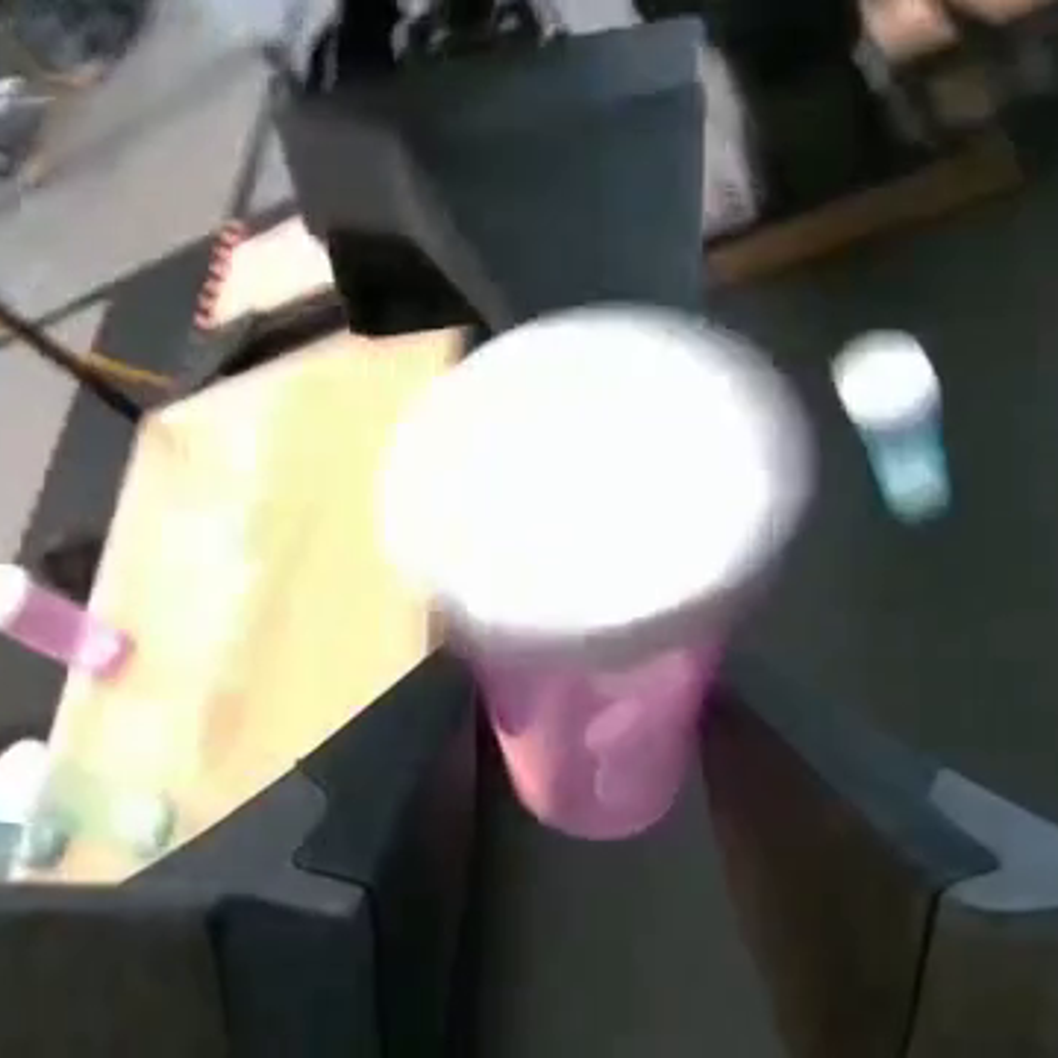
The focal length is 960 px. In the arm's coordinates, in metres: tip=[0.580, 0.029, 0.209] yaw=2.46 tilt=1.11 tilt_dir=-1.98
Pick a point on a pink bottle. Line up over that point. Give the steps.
Pink bottle: at (598, 468)
Where the gripper would land: (915, 1043)
Offset right in the picture: about 0.019 m (as if seen from straight overhead; perspective puts the point's pixel left of the landing spot)
Offset up in the picture: about -0.005 m (as if seen from straight overhead; perspective puts the point's pixel above the landing spot)
Picture right, in the arm's axes = (cos(yaw), sin(yaw)) = (cos(2.46), sin(2.46)) = (-0.777, 0.630)
Picture up, in the arm's axes = (-sin(yaw), cos(yaw)) = (-0.630, -0.777)
Move = offset right * picture right + offset up * picture up = 0.019 * (-0.777, 0.630) + (-0.005) * (-0.630, -0.777) = (-0.012, 0.016) m
Goal = tip + move = (0.580, 0.029) + (-0.012, 0.016) = (0.568, 0.045) m
Length of the move = sqrt((-0.012)^2 + 0.016^2) = 0.02000 m
Lined up to begin with (within 0.02 m)? 0.02000 >= 0.02, so no
